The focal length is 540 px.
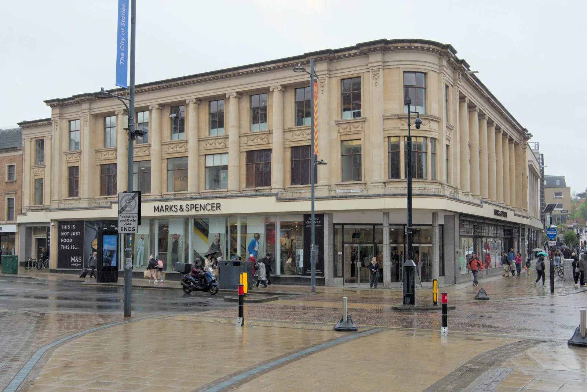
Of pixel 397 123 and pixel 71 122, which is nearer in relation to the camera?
pixel 397 123

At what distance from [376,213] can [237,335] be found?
18.7 metres

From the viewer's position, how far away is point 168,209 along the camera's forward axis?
34.9m

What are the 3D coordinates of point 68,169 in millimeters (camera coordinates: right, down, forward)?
(-16812, -1997, 40594)

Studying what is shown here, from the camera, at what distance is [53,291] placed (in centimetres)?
2523

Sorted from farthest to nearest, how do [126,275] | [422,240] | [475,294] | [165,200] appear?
[165,200]
[422,240]
[475,294]
[126,275]

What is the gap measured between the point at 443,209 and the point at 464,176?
7.72m

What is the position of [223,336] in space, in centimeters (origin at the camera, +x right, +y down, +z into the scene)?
(-153, 308, 1191)

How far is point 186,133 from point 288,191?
8.89 m

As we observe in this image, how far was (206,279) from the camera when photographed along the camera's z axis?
23.8m

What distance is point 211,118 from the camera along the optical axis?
34938mm

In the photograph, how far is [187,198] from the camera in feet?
112

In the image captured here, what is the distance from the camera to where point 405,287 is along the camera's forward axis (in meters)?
18.6

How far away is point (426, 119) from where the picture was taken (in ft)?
94.1

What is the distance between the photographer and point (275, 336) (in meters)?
12.0

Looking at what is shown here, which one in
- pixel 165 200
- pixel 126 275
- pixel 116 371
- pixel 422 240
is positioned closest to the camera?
pixel 116 371

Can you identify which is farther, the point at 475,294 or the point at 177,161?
the point at 177,161

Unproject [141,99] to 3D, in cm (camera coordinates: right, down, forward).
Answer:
(-1036, -655, 3709)

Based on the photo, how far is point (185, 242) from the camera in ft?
115

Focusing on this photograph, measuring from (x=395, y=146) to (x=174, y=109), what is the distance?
51.4 feet

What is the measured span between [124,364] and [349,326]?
537 centimetres

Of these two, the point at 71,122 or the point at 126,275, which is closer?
the point at 126,275

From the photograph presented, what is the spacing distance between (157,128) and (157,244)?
25.4ft
